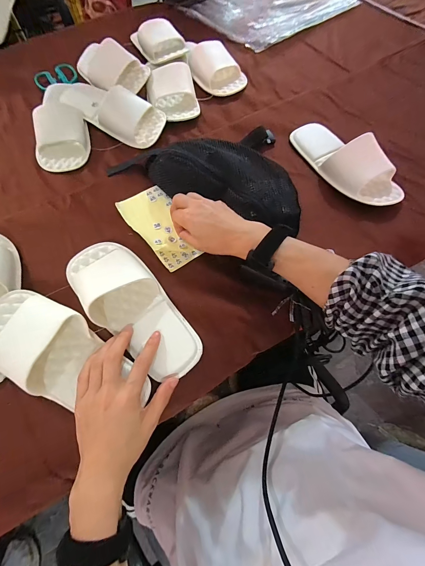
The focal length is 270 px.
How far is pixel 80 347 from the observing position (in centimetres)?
35.0

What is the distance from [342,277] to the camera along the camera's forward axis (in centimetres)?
27.5

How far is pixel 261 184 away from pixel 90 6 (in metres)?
1.326

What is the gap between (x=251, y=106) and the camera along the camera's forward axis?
58.3cm

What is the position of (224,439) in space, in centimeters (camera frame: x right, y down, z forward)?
(1.9, 25.6, 43.8)

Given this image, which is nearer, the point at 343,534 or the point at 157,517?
the point at 343,534

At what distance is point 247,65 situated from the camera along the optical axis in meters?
0.640

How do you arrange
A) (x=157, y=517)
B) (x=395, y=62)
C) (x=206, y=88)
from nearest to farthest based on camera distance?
1. (x=157, y=517)
2. (x=206, y=88)
3. (x=395, y=62)

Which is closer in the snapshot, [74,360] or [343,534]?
[343,534]

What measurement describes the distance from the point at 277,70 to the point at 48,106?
514 mm

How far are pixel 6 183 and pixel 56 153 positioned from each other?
0.106 m

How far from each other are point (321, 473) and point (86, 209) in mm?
527

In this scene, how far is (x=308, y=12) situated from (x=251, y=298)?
840mm

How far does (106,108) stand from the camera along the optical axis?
48.7cm

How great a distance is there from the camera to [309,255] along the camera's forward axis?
0.316 meters

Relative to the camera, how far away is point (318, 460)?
1.164 feet

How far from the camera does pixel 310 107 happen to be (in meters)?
0.577

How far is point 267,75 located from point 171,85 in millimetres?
235

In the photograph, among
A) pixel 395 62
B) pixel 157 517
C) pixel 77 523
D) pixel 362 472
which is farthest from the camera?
pixel 395 62

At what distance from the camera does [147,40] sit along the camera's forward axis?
624 mm

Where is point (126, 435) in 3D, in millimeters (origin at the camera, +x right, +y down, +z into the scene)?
(-91, 162, 285)

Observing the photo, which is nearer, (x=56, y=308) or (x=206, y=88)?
(x=56, y=308)

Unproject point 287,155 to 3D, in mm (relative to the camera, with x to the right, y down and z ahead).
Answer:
(145, -247, 519)
